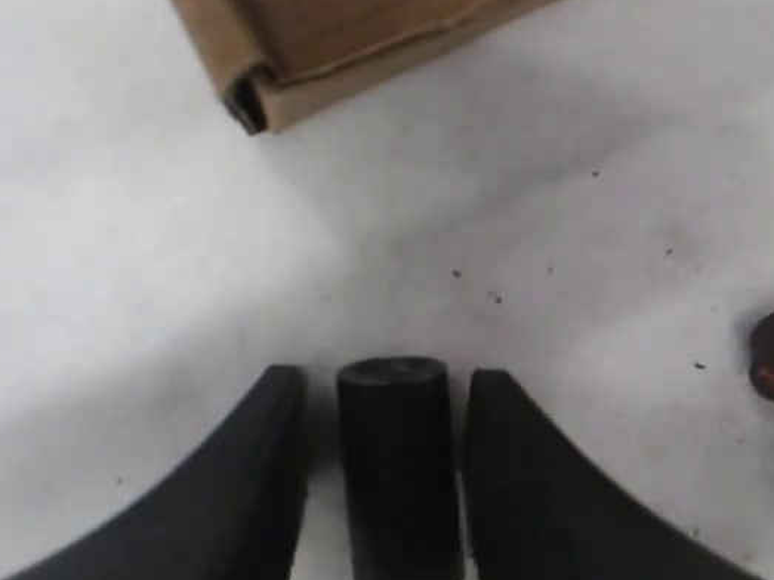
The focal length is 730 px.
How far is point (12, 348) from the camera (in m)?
0.124
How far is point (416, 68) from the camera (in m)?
0.131
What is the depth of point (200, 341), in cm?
12.7
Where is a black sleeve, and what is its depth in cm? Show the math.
Location: (401, 486)
Edge pixels: (346, 485), (455, 476)
Size in the image = sqrt((455 - 346)^2 + (485 - 476)^2) = 109 px
Physical size: about 1.6 cm
Depth = focal length * physical size / size in the image = 730 * 1.6 / 109 = 10.7 cm
